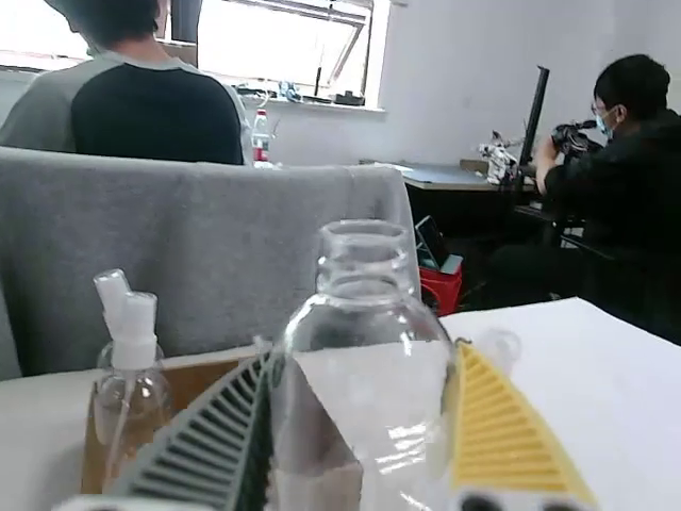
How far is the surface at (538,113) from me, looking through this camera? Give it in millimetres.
Depth: 2027 millimetres.

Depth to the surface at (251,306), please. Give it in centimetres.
It's about 51.7 centimetres away.

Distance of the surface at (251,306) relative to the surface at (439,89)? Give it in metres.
Around 2.170 metres, point to point.

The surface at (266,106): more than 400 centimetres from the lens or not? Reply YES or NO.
NO

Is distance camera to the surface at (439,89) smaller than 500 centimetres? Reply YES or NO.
YES

